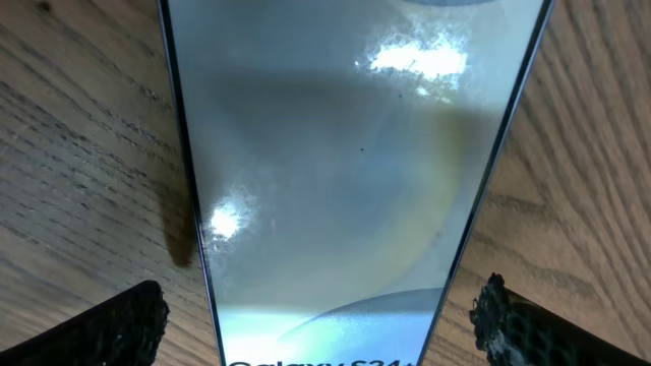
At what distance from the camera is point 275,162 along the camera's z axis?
8.4cm

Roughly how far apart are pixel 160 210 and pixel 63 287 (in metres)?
0.05

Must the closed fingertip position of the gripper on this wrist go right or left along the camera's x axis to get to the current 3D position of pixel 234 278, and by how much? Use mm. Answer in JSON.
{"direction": "left", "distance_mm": 28}

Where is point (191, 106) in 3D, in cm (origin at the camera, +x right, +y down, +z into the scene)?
(-3.1, -1.8, 7.7)

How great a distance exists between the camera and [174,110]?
0.260 feet

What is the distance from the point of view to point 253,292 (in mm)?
105

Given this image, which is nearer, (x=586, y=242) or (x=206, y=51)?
(x=206, y=51)

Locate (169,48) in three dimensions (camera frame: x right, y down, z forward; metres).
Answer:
(-0.034, -0.030, 0.072)

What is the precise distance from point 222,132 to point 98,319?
4.8 centimetres

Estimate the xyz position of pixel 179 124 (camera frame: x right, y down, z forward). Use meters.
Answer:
(-0.036, -0.015, 0.081)

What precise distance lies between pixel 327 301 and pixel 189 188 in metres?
0.06

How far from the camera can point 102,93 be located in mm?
76

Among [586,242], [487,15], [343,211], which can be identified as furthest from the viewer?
[586,242]

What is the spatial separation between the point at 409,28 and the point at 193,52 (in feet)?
0.15

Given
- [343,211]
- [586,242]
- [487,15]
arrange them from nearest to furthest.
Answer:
[487,15]
[343,211]
[586,242]

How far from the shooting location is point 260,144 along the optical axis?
0.08 m

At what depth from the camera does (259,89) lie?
75mm

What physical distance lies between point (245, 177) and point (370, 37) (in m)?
0.04

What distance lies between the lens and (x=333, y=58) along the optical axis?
0.07 m

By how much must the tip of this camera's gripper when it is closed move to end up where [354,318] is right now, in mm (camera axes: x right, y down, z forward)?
(10, 12, 16)

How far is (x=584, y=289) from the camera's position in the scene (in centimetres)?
12.5

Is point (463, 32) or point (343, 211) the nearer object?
point (463, 32)

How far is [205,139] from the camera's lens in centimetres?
8.1

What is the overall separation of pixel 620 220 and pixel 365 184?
0.09m

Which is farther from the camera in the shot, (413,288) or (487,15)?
(413,288)

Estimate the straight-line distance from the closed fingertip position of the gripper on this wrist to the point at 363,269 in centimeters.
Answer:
1.6

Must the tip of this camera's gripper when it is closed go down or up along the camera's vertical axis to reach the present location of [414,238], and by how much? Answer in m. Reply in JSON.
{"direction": "up", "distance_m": 0.017}
